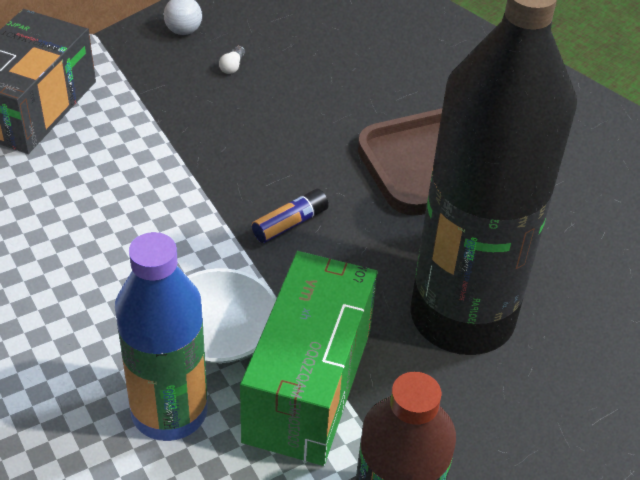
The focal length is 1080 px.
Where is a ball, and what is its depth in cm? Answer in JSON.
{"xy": [182, 16], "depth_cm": 110.8}
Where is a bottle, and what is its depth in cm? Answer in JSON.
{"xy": [162, 341], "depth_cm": 70.7}
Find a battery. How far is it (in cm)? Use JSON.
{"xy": [290, 215], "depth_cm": 93.5}
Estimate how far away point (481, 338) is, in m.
0.848
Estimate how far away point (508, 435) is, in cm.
81.2
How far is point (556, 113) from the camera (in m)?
0.697
